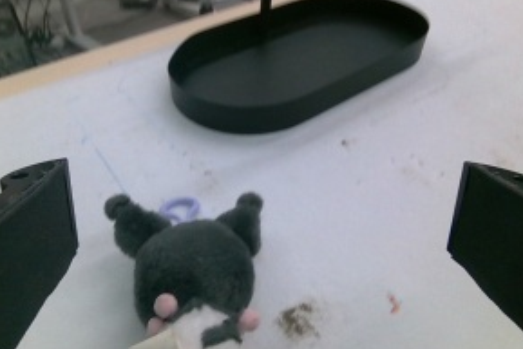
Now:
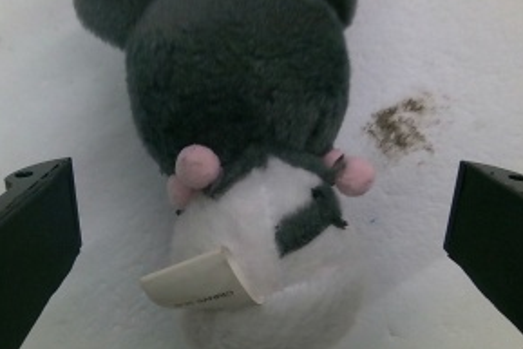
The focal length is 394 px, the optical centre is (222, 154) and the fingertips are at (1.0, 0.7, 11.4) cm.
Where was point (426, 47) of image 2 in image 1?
[311, 274]
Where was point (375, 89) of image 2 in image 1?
[282, 297]
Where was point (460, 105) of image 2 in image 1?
[334, 308]
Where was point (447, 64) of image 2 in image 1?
[324, 283]
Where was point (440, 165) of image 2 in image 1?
[325, 345]
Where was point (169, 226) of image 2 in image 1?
out of view
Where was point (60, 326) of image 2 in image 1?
out of view
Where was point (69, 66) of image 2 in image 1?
[96, 277]
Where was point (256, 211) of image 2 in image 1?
[191, 330]
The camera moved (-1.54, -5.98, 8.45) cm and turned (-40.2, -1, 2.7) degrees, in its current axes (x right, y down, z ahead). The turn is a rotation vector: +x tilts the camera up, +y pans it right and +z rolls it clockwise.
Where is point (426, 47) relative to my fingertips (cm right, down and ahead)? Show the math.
In image 1: (311, 274)
Lens distortion: small
Corrected for the turn = (311, 274) rotated by (40.2, 1, -2.7) degrees = (322, -20)
Disparity in x = 322 - 426 = -104 px
Pixels from centre = 322 - 222 = 100 px
Depth = (focal length × move right - pixels from centre × move ahead) / disparity = (394 × (-1.54) - 100 × 8.45) / (-104) = (-606.76 - 845) / (-104) = -1451.76 / (-104) = 14.0 cm
Right of the camera = (x - centre x) × depth / focal length = (426 - 222) × 14.0 / 394 = 7.2 cm
Down from the camera = (y - centre y) × depth / focal length = (47 - 154) × 14.0 / 394 = -3.8 cm
From the fingertips = (right, down, depth) - fingertips = (7.2, -3.8, 14.0) - (1.0, 0.7, 11.4) = (6.2, -4.5, 2.6) cm
Would closing now pinch that exact spot? no
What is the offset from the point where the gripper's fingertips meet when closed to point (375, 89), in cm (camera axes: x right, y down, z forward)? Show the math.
In image 1: (282, 297)
Lens distortion: small
Corrected for the turn = (282, 297) rotated by (40.2, 1, -2.7) degrees = (290, 5)
Disparity in x = 290 - 375 = -85 px
Pixels from centre = 290 - 222 = 68 px
Depth = (focal length × move right - pixels from centre × move ahead) / disparity = (394 × (-1.54) - 68 × 8.45) / (-85) = (-606.76 - 574.6) / (-85) = -1181.36 / (-85) = 13.9 cm
Right of the camera = (x - centre x) × depth / focal length = (375 - 222) × 13.9 / 394 = 5.4 cm
Down from the camera = (y - centre y) × depth / focal length = (89 - 154) × 13.9 / 394 = -2.3 cm
From the fingertips = (right, down, depth) - fingertips = (5.4, -2.3, 13.9) - (1.0, 0.7, 11.4) = (4.4, -3.0, 2.5) cm
Would closing now pinch that exact spot? no
